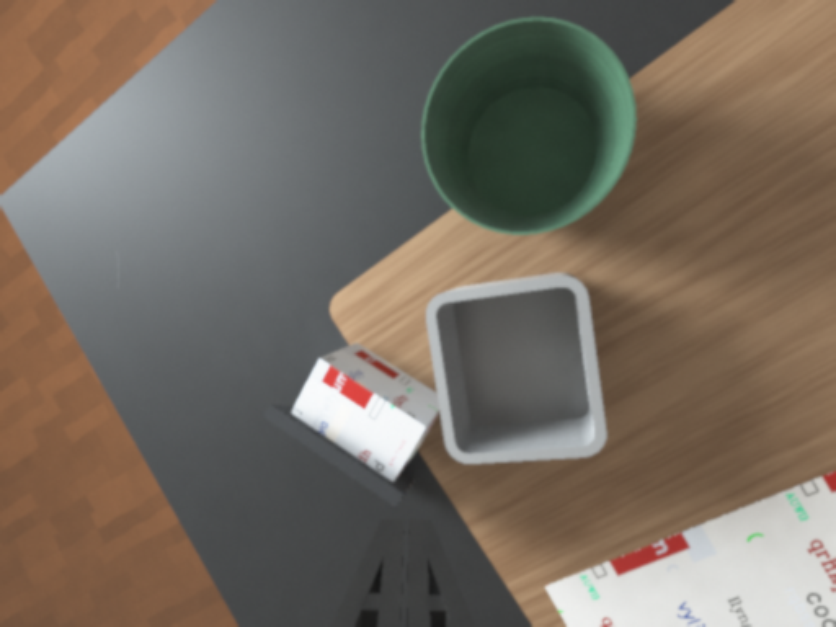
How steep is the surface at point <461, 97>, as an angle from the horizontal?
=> 79 deg.
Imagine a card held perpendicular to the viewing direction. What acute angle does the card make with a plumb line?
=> 74 deg.
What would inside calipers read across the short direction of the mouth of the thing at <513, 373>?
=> 6.9cm.
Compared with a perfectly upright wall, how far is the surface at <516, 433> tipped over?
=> 0 deg.
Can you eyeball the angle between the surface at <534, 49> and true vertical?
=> 10 deg.
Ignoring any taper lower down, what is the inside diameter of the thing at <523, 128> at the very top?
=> 9.2cm.
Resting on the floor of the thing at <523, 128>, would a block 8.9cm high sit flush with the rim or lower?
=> Nope.
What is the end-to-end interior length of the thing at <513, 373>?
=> 7.9cm.
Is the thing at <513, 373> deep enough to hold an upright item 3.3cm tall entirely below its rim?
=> Yep.
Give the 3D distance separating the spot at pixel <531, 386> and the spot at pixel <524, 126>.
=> 14.7cm.
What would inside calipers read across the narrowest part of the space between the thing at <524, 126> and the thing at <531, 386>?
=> 2.2cm.
